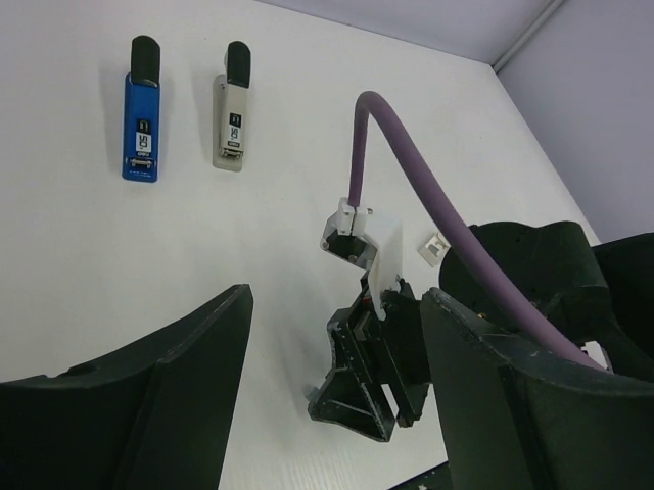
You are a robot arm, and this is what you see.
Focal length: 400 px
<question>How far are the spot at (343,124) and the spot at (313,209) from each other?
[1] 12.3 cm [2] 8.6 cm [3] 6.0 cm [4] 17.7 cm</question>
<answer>[4]</answer>
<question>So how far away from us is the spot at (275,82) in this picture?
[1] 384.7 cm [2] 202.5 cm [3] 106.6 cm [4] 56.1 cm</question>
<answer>[4]</answer>
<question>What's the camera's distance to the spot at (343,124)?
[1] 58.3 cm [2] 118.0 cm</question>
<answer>[1]</answer>
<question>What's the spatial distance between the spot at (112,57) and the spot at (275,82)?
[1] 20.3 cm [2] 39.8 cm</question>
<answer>[1]</answer>
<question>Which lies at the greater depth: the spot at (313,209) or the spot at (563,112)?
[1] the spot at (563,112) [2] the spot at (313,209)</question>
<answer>[1]</answer>
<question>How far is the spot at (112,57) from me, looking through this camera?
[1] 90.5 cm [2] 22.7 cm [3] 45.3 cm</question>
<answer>[3]</answer>
